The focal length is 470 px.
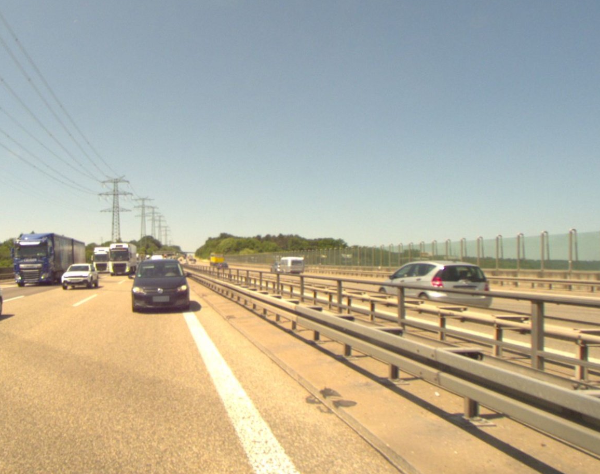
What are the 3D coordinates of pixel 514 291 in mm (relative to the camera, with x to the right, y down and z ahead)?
(4305, 1227, 12089)

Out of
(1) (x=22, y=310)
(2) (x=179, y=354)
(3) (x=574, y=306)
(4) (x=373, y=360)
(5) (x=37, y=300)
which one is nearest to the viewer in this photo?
(4) (x=373, y=360)

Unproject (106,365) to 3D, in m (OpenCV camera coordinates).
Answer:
(-3.10, 2.06, 6.97)

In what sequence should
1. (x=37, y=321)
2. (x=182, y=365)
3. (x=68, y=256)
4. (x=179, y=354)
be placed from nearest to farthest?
(x=182, y=365) < (x=179, y=354) < (x=37, y=321) < (x=68, y=256)

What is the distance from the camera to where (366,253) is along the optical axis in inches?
2367

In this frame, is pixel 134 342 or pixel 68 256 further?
pixel 68 256

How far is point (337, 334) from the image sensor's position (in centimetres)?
618

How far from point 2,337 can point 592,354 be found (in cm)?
1015

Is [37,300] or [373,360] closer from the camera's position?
[373,360]

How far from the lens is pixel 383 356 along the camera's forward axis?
16.4 feet

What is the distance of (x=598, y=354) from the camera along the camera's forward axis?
612 centimetres

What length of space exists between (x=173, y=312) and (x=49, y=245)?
20601 mm

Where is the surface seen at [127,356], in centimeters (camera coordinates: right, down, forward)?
(-303, 209, 773)

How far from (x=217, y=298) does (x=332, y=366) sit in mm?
11676

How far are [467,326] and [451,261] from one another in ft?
124

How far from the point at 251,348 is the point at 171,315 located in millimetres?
5770

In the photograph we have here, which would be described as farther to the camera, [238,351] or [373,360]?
[238,351]

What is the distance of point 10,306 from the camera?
16.1 meters

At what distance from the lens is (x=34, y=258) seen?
96.3 ft

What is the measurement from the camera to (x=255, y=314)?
12872mm

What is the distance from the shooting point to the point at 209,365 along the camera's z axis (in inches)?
286

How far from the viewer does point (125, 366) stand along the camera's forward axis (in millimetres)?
6967

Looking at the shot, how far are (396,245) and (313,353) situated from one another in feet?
155
